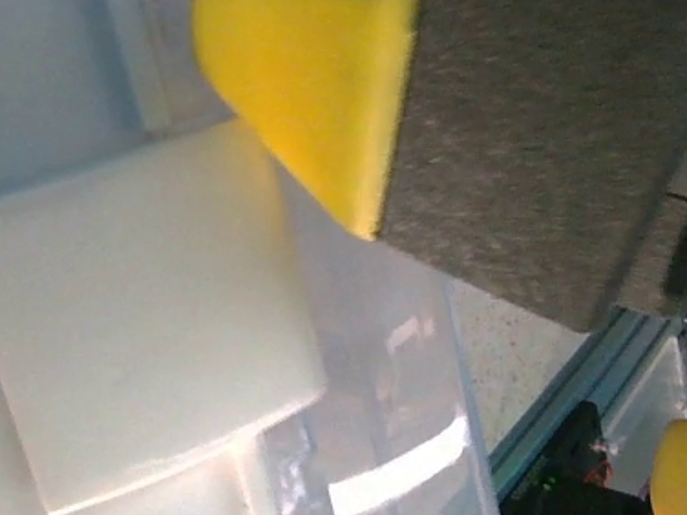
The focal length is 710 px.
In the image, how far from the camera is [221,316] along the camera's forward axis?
107 millimetres

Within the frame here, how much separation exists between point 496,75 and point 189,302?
0.06 metres

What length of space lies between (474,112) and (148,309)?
5.4cm

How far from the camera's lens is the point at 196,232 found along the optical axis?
103 millimetres

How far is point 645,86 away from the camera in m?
0.07

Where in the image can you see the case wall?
[397,451]

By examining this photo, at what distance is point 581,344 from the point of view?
58.7cm

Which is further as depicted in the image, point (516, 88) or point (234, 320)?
point (234, 320)

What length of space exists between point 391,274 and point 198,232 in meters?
0.05

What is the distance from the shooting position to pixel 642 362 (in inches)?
26.35

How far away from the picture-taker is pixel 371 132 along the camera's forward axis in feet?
0.27

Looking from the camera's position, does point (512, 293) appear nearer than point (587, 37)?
No

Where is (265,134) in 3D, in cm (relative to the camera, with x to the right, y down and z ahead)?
(-1.0, -1.7, 9.4)

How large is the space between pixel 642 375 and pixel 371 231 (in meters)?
0.65

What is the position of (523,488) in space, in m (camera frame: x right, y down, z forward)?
(0.121, 0.155, 0.507)

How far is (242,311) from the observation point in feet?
0.35

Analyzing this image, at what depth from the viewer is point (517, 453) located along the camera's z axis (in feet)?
1.69

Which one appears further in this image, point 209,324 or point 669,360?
point 669,360
